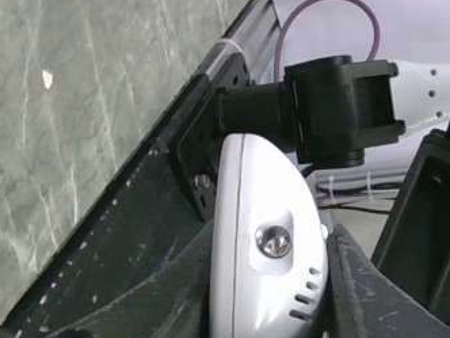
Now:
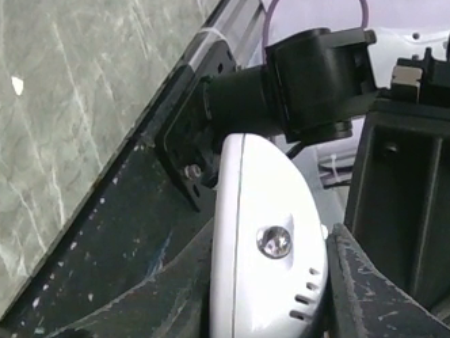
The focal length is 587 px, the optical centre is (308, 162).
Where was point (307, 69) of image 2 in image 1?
[327, 97]
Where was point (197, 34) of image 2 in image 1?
[216, 44]
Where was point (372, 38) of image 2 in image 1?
[394, 71]
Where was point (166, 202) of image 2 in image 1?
[173, 210]
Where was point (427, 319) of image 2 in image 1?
on the gripper
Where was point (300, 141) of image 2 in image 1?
[311, 164]
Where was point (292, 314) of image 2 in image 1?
moved
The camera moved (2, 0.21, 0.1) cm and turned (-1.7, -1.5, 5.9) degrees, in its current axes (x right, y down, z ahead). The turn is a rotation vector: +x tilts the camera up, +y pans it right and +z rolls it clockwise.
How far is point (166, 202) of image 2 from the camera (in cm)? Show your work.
In image 1: (173, 210)
Lens distortion: small
Corrected for the turn = (173, 210) rotated by (1.7, 1.5, -5.9) degrees = (194, 205)
Disparity in x = 194 - 166 = 28 px
Pixels from centre = 194 - 308 = -114 px
Depth = (focal length × move right - pixels from centre × move ahead) / disparity = (587 × 2 - (-114) × 0.1) / 28 = (1174 - (-11.4)) / 28 = 1185.4 / 28 = 42.3 cm
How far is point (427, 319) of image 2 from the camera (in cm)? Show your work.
In image 1: it moves with the camera, so can't triangulate
Depth by eye ≈ 8.8 cm
